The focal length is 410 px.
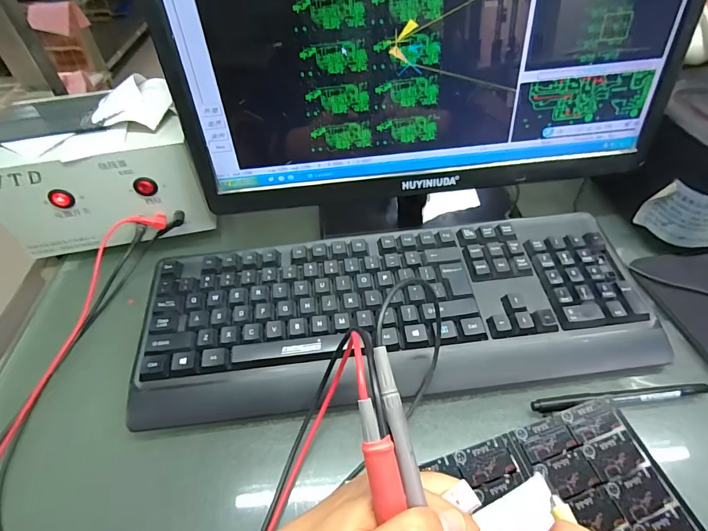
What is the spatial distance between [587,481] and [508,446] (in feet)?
0.169

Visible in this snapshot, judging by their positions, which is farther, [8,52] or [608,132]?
[8,52]

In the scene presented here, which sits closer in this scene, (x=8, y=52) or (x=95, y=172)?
(x=95, y=172)

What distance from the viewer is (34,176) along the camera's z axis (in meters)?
0.388

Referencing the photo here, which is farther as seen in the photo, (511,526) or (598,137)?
(598,137)

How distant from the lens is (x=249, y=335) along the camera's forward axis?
34.1 cm

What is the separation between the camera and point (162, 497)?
294 millimetres

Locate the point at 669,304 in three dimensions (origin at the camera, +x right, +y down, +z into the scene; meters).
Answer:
(0.296, 0.037, 0.383)

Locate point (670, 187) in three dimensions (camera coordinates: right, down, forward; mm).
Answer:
(306, -76, 393)

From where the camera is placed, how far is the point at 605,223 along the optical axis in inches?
18.99

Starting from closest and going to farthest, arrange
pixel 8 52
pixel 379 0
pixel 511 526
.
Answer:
pixel 511 526 < pixel 379 0 < pixel 8 52

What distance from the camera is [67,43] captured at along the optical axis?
206.9 cm

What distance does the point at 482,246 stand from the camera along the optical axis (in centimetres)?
39.0

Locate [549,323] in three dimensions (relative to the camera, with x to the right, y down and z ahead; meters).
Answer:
(0.163, 0.048, 0.340)

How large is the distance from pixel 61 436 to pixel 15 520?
58 millimetres

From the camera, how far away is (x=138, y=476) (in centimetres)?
30.4

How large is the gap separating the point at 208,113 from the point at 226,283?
0.496ft

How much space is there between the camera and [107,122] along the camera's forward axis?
0.406 meters

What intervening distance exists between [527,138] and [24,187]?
0.485 meters

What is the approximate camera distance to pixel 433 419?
318mm

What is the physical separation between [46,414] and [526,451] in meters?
0.372

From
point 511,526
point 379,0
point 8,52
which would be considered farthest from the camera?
point 8,52

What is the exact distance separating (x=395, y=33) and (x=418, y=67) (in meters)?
0.033
